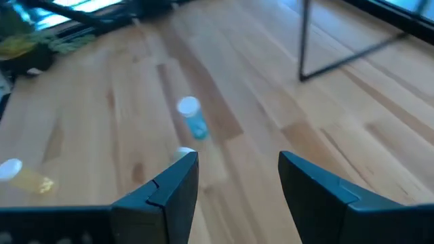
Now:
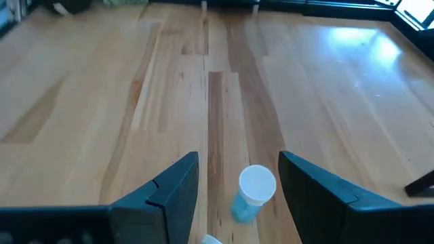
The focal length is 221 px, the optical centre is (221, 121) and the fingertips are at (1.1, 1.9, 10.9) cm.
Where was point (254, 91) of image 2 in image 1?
[190, 64]
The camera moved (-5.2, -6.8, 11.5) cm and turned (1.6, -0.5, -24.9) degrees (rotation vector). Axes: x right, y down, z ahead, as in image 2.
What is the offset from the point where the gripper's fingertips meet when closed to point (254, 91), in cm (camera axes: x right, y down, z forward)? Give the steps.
Match in image 1: (190, 64)
Lens distortion: small
Corrected for the turn = (190, 64) rotated by (-1.6, 0.5, 24.9) degrees = (217, 63)
Parallax in x = 217 − 254 = -37 px
Pixels from centre = 217 − 221 = -4 px
Depth = (focal length × move right − pixels from centre × move ahead) ÷ parallax = (221 × (-5.2) − (-4) × 11.5) ÷ (-37) = (-1149.2 − (-46)) ÷ (-37) = -1103.2 ÷ (-37) = 29.8 cm
Right of the camera = (x − centre x) × depth ÷ focal length = (254 − 221) × 29.8 ÷ 221 = 4.4 cm
Down from the camera = (y − centre y) × depth ÷ focal length = (91 − 121) × 29.8 ÷ 221 = -4.0 cm
From the fingertips = (right, down, depth) − fingertips = (4.4, -4.0, 29.8) − (1.1, 1.9, 10.9) = (3.3, -5.9, 18.9) cm
Would the fingertips close on that exact spot? no
